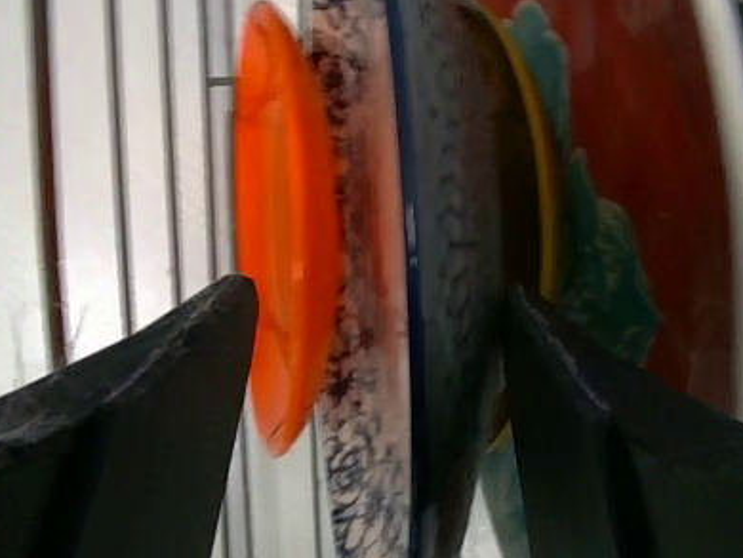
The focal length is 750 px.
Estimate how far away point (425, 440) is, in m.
0.114
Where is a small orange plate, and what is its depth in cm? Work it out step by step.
Pixel: (281, 248)
Edge pixels: (282, 15), (295, 438)
Size in the image = sqrt((295 - 282)**2 + (438 - 15)**2) = 423 px
Actual size ~ 12.0 cm
Distance from the camera = focal length * actual size / size in the image = 750 * 12.0 / 423 = 21.3 cm
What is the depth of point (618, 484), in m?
0.069
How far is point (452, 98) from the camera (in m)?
0.120
